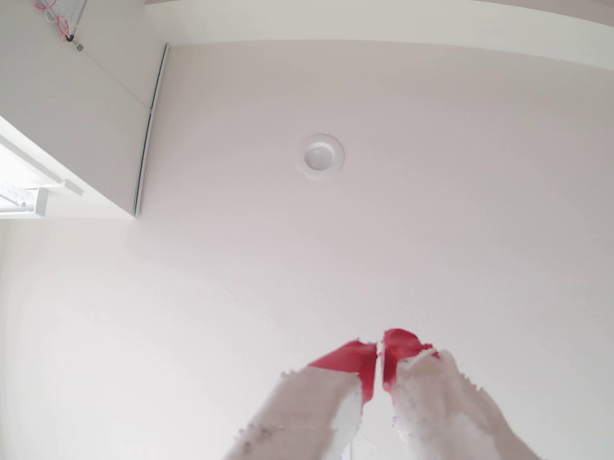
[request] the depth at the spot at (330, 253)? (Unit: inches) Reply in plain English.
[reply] From the lens, the spot at (330, 253) is about 40.9 inches away.
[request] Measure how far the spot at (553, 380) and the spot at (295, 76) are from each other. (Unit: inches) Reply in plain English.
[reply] The segment joining the spot at (553, 380) and the spot at (295, 76) has a length of 33.6 inches.
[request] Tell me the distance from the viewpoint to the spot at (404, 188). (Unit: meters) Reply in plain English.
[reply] The spot at (404, 188) lies at roughly 1.041 meters from the camera.
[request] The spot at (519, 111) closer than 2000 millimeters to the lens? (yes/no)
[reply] Yes
